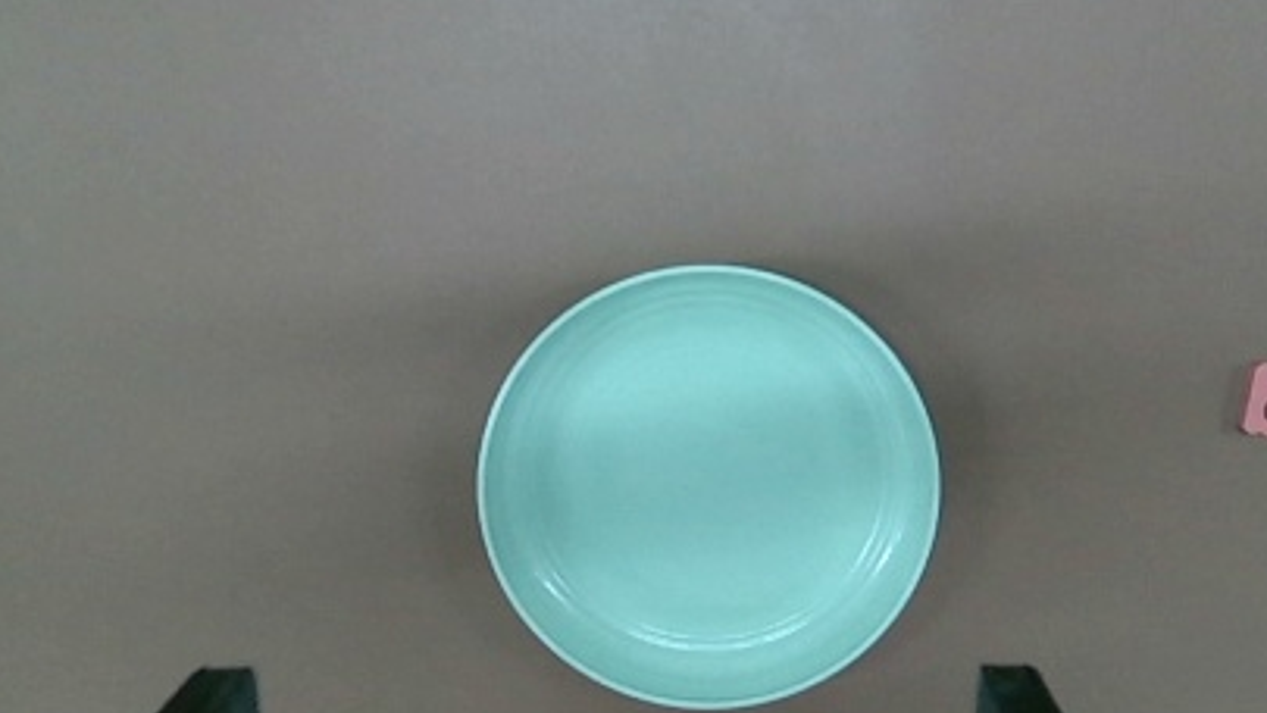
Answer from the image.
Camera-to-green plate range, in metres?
0.538
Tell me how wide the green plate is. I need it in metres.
0.197
